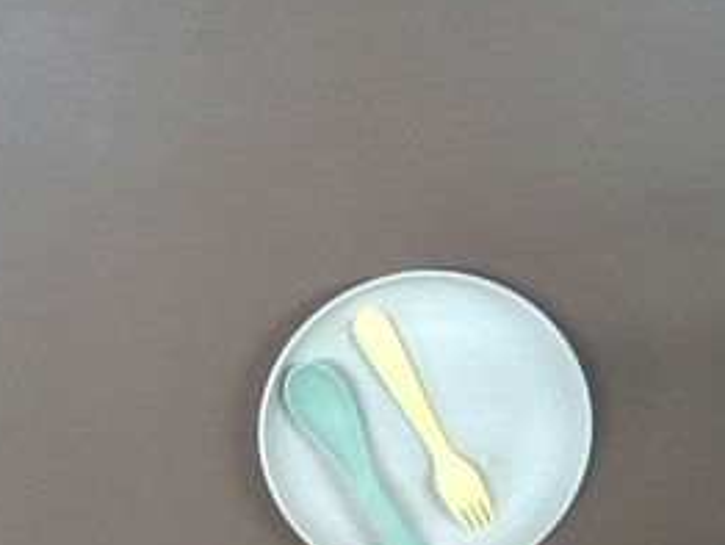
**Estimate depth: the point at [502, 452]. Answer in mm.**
Roughly 670 millimetres.

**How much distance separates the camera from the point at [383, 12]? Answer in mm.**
I'd estimate 628 millimetres.

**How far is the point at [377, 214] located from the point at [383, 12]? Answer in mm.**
It's about 116 millimetres.

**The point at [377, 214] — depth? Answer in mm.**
Roughly 646 millimetres from the viewpoint.

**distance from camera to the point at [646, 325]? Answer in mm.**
Close to 666 millimetres.

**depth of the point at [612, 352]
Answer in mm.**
It's 667 millimetres away.

